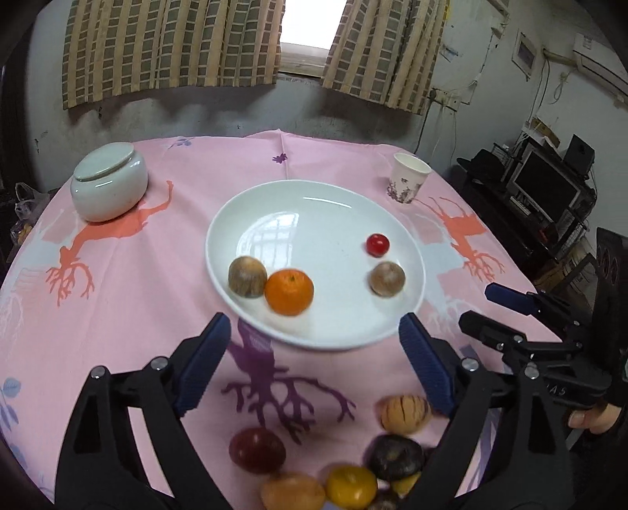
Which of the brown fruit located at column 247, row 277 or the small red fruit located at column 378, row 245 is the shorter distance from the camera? The brown fruit.
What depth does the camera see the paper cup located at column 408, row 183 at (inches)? 14.9 in.
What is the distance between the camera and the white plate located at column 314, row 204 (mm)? 346 mm.
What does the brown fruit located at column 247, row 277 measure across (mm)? 37 mm.
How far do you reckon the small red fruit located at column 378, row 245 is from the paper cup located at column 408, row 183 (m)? 0.159 m.
